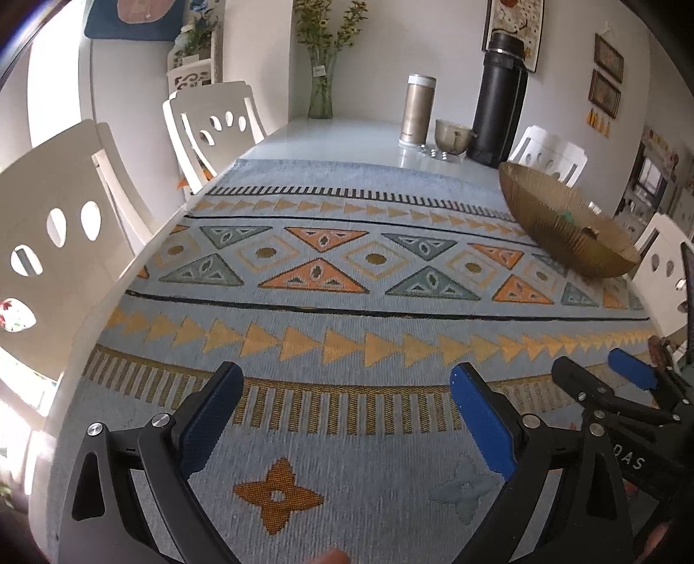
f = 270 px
In this picture, how far from the camera is the spot at pixel (429,474) in inches? Digits only.
4.3
Which is the far one, the spot at pixel (342,130) or the spot at pixel (549,177)?
spot at pixel (342,130)
Based on this photo, what's the distance between the spot at pixel (346,444) and the spot at pixel (425,211) in inches? Digits only.
11.0
which is nearer, the spot at pixel (446,151) or the spot at pixel (425,211)
spot at pixel (425,211)
